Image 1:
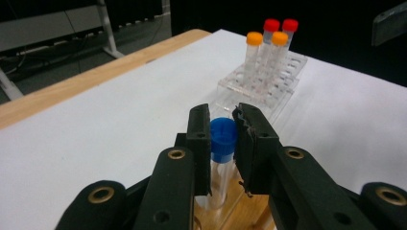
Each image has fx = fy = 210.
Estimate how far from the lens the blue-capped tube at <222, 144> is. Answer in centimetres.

Around 9.5cm.

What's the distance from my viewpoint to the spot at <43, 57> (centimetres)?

Looks like 168.1cm.

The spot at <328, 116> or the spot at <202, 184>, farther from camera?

The spot at <328, 116> lies farther out.

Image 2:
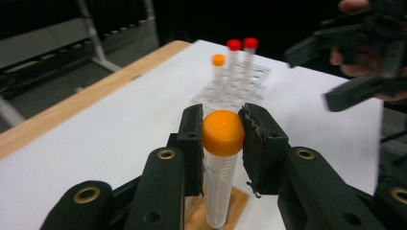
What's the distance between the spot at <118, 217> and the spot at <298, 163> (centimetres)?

Around 5.5cm.

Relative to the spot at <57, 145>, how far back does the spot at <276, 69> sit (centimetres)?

I'd say 17.8cm.

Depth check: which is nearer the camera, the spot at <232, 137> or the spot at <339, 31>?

The nearer one is the spot at <232, 137>.

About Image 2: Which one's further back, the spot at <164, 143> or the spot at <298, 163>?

That would be the spot at <164, 143>.

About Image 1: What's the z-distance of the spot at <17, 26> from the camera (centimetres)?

Looks like 126.3cm.

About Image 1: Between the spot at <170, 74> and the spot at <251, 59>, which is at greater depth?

The spot at <170, 74> is further.

